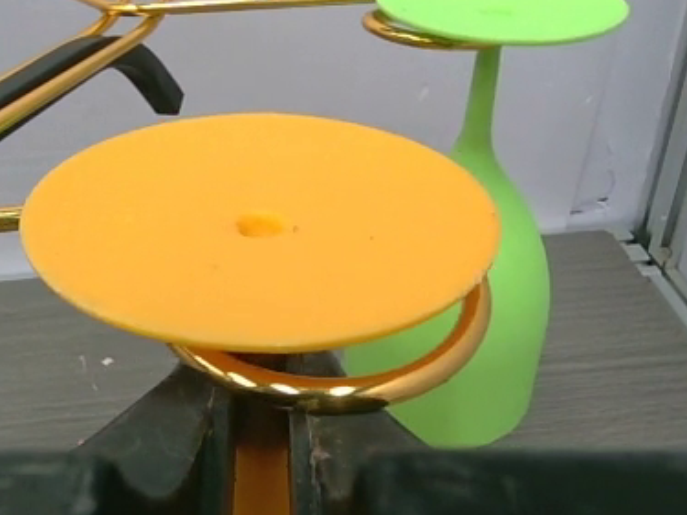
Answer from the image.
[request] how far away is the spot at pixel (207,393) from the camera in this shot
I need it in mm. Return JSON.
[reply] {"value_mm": 98}
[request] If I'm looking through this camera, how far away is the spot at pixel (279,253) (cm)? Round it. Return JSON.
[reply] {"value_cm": 11}
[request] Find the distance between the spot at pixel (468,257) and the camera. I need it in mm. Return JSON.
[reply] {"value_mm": 109}
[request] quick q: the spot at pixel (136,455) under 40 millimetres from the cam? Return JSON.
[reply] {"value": false}
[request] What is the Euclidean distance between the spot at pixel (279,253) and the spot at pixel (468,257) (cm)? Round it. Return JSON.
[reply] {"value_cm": 3}
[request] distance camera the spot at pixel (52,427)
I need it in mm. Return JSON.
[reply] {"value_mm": 439}
